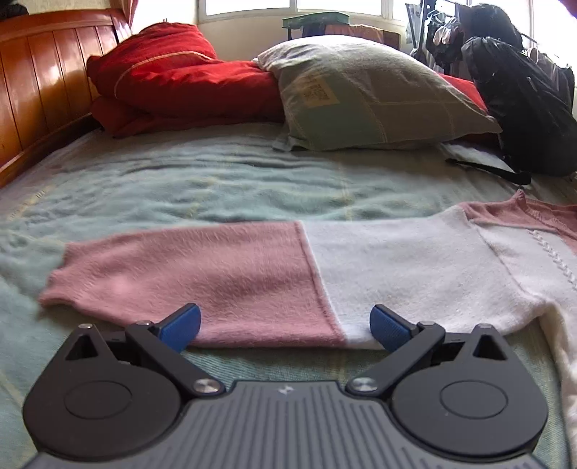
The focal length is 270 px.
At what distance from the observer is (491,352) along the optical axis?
69mm

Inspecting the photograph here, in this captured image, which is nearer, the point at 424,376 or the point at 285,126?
the point at 424,376

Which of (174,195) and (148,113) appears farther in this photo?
(148,113)

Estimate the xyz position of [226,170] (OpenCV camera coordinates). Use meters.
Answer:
(-0.078, -0.097, 0.342)

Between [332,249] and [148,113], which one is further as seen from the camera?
[148,113]

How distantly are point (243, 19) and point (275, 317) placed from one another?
7.960 ft

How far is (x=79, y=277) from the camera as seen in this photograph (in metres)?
0.167

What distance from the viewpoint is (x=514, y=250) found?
7.87 inches

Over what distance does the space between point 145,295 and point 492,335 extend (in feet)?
0.628

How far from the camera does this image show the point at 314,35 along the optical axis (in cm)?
127.0

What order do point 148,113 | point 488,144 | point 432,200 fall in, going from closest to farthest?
1. point 432,200
2. point 488,144
3. point 148,113

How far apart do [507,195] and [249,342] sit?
1.384 feet

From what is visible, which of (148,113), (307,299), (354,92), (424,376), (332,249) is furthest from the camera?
(148,113)

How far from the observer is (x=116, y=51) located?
50.7 cm

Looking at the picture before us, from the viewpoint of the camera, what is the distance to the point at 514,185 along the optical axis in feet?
1.119

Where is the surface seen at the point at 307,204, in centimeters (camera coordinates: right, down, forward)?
(2.2, -4.0, 27.5)

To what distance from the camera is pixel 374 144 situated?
411 millimetres

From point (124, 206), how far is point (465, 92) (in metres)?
0.880

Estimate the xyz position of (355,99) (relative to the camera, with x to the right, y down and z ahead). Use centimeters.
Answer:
(11.8, -24.5, 40.0)

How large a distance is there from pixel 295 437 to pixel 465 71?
6.179 feet

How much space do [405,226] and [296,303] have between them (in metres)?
0.141

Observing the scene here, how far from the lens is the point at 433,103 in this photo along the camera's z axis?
0.394 metres

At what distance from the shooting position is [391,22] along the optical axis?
1502 mm
